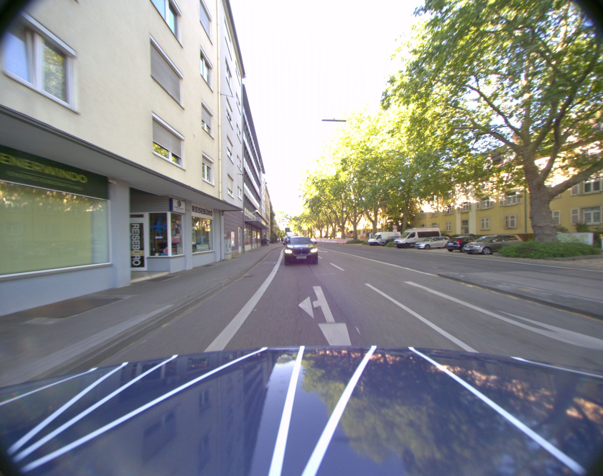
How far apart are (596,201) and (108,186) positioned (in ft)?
116

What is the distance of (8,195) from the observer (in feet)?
14.6

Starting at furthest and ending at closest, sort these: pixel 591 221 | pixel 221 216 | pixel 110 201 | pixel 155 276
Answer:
1. pixel 591 221
2. pixel 221 216
3. pixel 155 276
4. pixel 110 201

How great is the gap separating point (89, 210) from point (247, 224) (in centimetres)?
1718

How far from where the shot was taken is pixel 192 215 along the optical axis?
10.2m

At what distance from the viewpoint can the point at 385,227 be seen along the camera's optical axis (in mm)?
49140

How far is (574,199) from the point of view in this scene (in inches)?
833

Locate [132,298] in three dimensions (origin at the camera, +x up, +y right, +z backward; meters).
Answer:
(-1.52, -4.47, -5.56)

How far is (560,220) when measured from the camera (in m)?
22.3

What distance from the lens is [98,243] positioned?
19.8 ft

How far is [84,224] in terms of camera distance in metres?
5.91

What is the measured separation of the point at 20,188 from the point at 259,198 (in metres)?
33.9

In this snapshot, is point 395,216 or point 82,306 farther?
point 395,216

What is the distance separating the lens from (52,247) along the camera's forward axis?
204 inches

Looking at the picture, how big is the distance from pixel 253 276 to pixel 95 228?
5590 mm

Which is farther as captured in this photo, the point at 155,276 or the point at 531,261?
the point at 531,261

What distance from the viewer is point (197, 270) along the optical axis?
33.5 ft

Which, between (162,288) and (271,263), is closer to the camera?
(162,288)

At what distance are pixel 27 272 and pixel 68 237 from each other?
1.14 m

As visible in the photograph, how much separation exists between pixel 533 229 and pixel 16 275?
79.6ft

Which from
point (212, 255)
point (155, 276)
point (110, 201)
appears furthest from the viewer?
point (212, 255)

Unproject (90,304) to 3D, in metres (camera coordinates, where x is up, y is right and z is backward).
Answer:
(-1.54, -5.09, -5.08)

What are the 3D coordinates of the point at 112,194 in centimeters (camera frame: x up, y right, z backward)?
(129, -538, -599)
